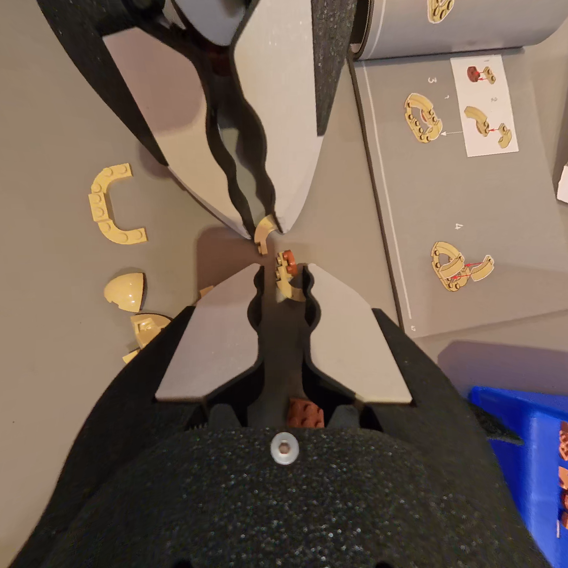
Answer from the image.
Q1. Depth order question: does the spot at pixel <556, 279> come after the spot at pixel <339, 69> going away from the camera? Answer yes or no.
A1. Yes.

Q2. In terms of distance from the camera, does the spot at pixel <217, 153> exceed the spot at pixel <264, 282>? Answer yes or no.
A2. No.

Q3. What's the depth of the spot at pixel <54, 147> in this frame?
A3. 14.1 cm.

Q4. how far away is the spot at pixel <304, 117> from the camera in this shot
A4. 9.1 cm.

